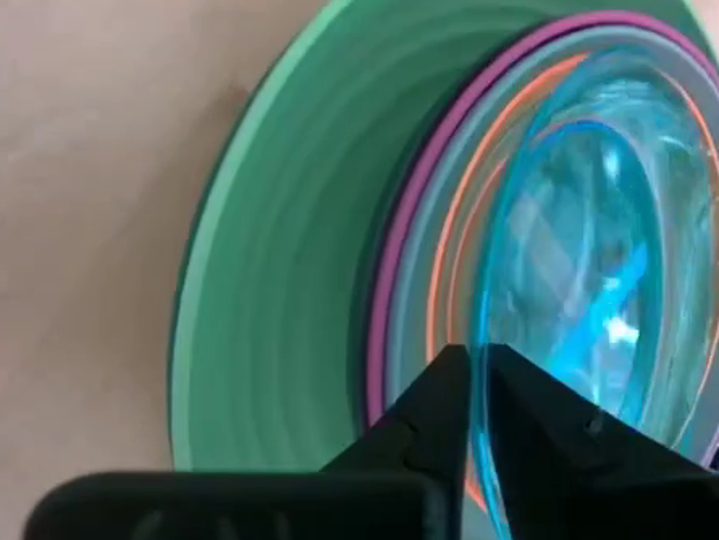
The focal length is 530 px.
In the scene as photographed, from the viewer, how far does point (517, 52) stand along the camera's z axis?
0.421 feet

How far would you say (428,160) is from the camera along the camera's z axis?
121mm

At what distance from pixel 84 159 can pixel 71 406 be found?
6.1 centimetres

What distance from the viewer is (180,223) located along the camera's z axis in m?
0.15

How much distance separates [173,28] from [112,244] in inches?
2.25

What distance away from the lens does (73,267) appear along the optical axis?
0.446 feet

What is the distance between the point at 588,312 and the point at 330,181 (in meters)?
0.09

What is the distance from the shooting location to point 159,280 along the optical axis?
0.15 m

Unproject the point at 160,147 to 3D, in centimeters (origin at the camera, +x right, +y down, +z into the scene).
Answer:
(-5.1, -3.1, 14.2)

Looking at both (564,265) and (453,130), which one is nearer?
(453,130)

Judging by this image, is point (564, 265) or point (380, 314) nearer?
point (380, 314)

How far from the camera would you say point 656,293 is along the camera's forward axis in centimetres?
17.6

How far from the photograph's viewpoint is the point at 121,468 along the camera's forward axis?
147 millimetres

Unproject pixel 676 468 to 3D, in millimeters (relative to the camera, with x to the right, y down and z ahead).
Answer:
(36, 22, 54)

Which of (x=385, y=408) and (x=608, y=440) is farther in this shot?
(x=385, y=408)

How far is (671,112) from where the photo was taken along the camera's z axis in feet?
0.53

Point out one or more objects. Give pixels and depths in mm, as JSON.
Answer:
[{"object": "teal plate", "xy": [600, 304], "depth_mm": 159}]

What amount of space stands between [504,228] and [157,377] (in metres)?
0.10
